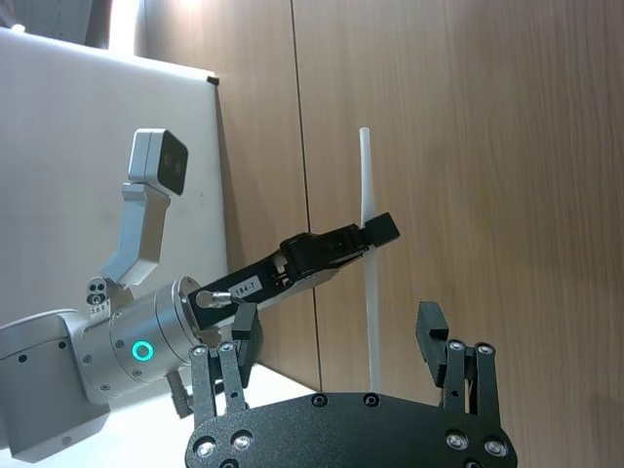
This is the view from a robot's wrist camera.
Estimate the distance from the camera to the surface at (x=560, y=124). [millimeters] 350 mm
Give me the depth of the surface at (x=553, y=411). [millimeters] 369 mm
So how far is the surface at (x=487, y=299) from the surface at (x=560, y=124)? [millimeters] 190 mm
